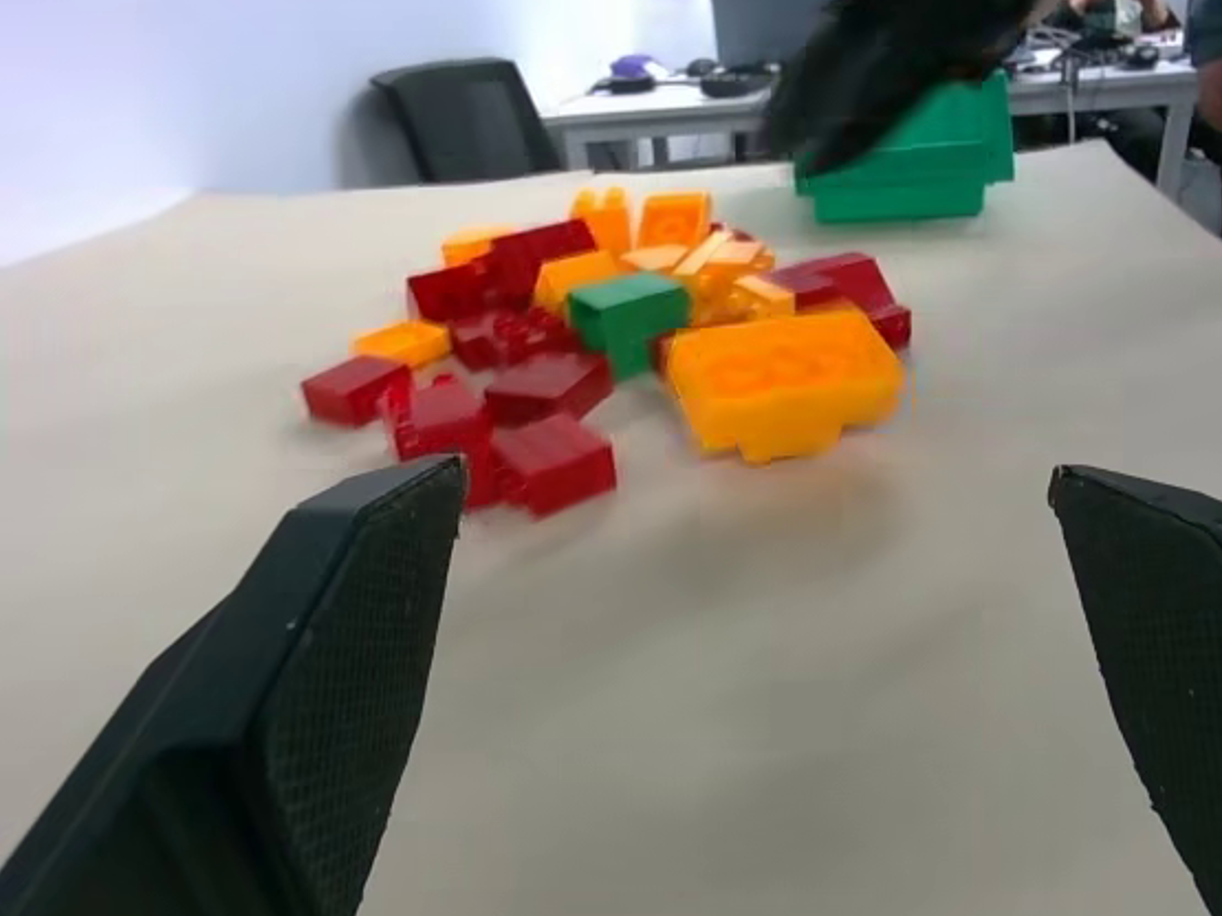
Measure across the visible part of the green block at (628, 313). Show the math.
Real size ≈ 4.2 cm
Opposite edges: (591, 348), (667, 278)
Size in pixels = √((667 − 591)² + (348 − 278)²) = 103 px
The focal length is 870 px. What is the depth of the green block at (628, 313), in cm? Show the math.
Distance from the camera = focal length × real size ÷ size in pixels = 870 × 4.2 ÷ 103 = 35.5 cm
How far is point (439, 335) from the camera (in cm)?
37.5
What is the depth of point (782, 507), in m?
0.257
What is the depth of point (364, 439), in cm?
32.6
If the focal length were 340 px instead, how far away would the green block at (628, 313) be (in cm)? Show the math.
Distance from the camera = focal length × real size ÷ size in pixels = 340 × 4.2 ÷ 103 = 13.9 cm
